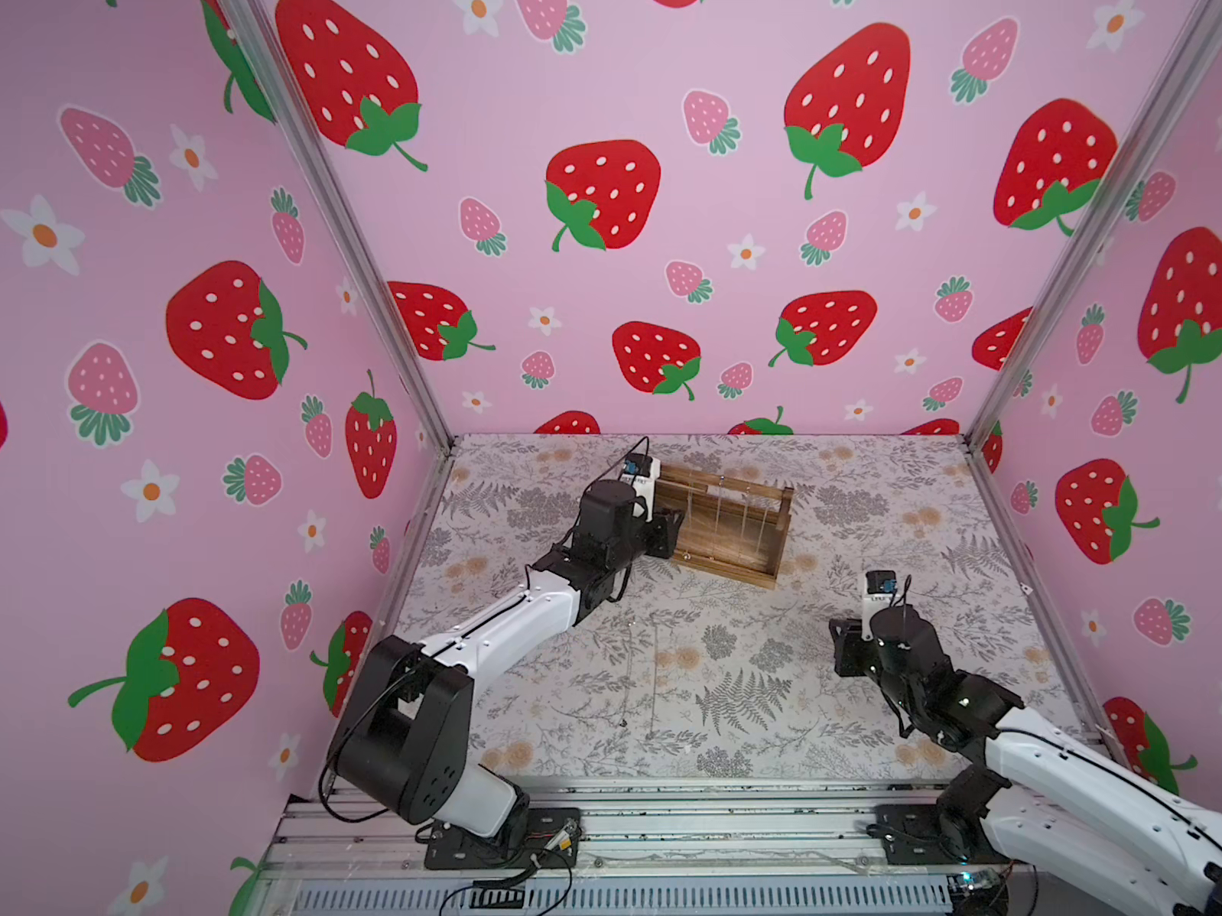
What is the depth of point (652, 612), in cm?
97.5
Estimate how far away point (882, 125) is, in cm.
81.0
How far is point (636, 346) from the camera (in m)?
1.108
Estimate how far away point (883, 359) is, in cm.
113.0
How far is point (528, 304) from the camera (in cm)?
103.3
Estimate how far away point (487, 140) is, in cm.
82.8
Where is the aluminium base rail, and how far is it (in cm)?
(739, 845), 75.3 cm
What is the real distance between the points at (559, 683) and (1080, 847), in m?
0.685
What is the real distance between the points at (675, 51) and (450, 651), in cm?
79.9
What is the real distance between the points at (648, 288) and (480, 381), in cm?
40.3
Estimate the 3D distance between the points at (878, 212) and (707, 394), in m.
0.462
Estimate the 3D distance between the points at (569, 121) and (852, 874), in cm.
111.2
